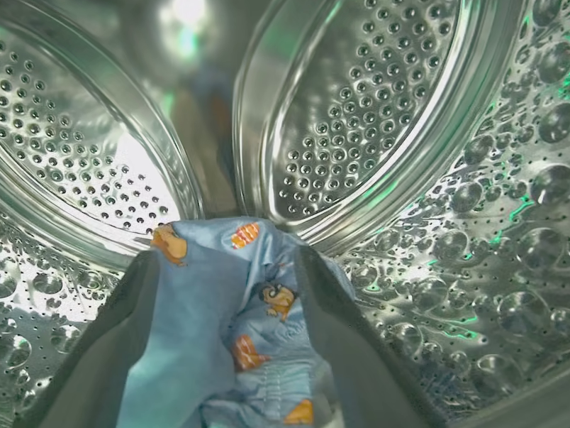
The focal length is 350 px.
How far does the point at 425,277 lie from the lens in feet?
0.975

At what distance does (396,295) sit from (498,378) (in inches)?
3.67

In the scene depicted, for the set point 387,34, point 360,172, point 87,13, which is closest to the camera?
point 87,13

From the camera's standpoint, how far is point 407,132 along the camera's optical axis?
371mm

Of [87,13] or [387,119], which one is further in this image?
[387,119]

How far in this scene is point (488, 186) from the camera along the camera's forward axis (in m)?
0.291

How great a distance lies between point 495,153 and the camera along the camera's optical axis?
297 mm

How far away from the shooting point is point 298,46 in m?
0.304

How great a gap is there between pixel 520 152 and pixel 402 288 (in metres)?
0.129

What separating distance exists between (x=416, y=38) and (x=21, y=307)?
42.0 cm

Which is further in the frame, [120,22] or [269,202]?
[269,202]

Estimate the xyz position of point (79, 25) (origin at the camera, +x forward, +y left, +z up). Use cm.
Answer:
(26.7, 17.2, 16.1)

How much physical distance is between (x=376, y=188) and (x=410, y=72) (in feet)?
0.377

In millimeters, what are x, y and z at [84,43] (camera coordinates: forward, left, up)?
(276, 172, 149)

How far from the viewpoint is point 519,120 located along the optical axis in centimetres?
28.5

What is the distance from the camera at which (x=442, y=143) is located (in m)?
0.354

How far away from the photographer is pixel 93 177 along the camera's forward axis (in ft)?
1.165

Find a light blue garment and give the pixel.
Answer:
[197, 329]
